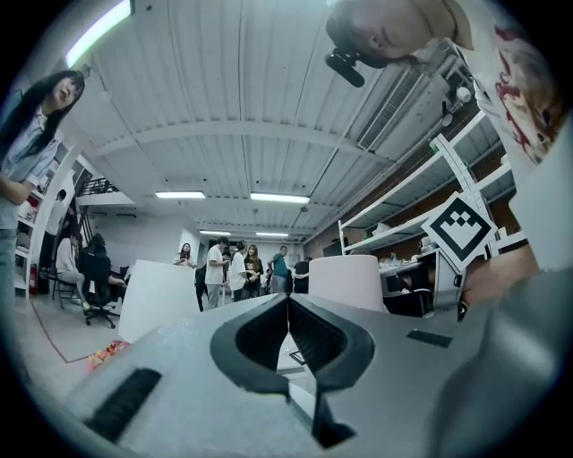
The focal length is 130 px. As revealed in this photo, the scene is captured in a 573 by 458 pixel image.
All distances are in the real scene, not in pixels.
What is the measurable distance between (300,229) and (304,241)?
0.711m

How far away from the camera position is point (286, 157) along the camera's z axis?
2.353 meters

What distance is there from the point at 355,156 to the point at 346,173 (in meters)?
0.522

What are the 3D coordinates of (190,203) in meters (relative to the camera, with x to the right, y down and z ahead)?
(-3.028, -0.769, 3.671)

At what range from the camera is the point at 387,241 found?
1915 millimetres

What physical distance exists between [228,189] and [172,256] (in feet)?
11.201

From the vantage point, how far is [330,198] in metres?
3.681

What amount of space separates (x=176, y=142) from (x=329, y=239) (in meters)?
4.825

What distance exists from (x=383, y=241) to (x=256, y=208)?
3546 millimetres

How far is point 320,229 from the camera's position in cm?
498.3

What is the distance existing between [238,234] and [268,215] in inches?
77.12

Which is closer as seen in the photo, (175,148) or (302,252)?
(175,148)

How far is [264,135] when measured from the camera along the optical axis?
1.662 meters

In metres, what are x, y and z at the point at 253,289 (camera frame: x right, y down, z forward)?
(-0.744, 1.380, 2.827)

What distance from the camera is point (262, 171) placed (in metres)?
2.671

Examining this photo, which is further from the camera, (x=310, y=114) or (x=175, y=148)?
(x=175, y=148)

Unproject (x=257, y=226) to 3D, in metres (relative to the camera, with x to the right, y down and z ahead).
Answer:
(-1.260, -0.052, 5.654)

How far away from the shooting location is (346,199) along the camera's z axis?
3.771m

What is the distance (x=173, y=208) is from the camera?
3.931 m

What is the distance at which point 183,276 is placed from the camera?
0.265 metres

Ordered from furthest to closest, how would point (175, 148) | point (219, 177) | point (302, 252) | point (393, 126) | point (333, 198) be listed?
1. point (302, 252)
2. point (333, 198)
3. point (219, 177)
4. point (175, 148)
5. point (393, 126)

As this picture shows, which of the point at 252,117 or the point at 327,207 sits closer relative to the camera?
the point at 252,117

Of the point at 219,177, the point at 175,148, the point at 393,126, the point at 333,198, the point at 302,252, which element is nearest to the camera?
the point at 393,126
